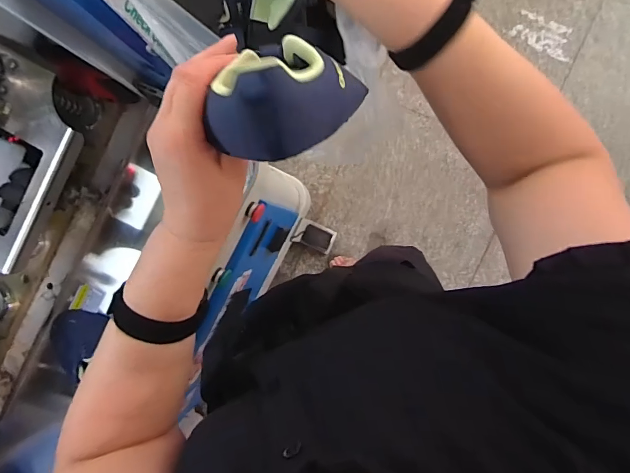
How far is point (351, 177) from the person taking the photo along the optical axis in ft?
4.635

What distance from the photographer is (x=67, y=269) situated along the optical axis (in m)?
0.692

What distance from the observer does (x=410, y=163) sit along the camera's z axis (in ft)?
4.537

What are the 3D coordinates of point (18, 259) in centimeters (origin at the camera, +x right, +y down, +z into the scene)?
(-39.4, 3.0, 50.9)

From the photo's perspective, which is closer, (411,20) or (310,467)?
(310,467)

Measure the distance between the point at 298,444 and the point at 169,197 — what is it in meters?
0.198

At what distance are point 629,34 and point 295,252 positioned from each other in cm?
140.8

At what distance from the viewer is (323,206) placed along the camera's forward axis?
1.440 metres

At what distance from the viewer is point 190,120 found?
256 millimetres

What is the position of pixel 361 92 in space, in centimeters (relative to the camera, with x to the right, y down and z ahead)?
(3.5, -10.9, 29.1)

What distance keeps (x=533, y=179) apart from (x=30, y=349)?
842 mm

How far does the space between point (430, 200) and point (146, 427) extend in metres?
1.231

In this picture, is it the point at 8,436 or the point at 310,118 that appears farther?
the point at 8,436

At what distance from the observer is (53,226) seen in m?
0.674

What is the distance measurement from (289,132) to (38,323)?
2.287ft

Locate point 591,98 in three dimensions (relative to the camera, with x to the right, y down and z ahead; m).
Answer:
(0.977, -0.487, 1.356)

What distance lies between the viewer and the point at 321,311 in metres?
0.408

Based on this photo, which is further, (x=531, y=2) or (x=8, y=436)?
(x=531, y=2)

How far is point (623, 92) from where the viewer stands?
129.9 cm

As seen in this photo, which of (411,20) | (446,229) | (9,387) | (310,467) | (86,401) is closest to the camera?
(310,467)

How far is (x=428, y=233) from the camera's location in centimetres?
140.0

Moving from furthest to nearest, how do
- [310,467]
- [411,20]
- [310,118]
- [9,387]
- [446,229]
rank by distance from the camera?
[446,229] → [9,387] → [411,20] → [310,118] → [310,467]

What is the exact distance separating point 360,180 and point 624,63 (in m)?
0.998
